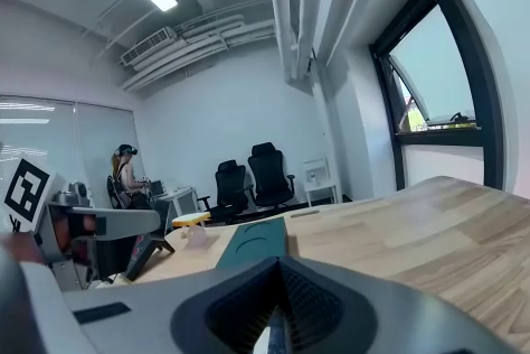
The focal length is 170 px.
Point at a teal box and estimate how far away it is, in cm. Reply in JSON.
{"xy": [254, 241], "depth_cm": 40.6}
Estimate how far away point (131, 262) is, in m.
0.41
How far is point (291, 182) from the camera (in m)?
2.29
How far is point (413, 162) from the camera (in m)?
1.27
